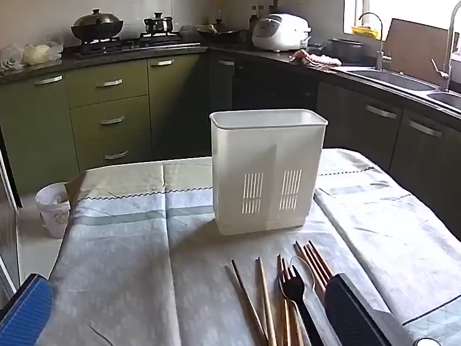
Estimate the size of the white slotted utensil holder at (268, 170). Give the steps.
Actual span ≈ 16.6 cm
Edges: (267, 109), (272, 230)
Apparent span = √((272 − 267)² + (230 − 109)²) = 121 px
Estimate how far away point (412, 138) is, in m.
0.893
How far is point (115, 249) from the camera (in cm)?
43.1
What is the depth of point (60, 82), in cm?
159.8
